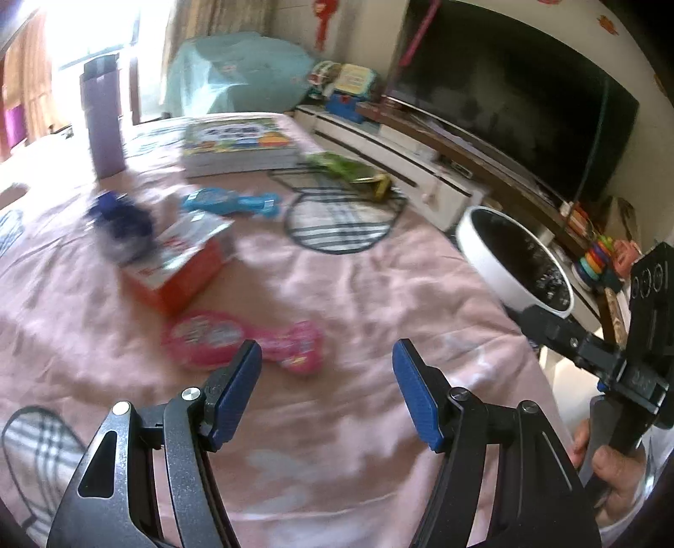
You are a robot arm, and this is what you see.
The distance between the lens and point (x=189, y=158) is 26.7 centimetres.
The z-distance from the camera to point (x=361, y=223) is 27.4 centimetres.
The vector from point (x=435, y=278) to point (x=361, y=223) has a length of 9.8 centimetres.
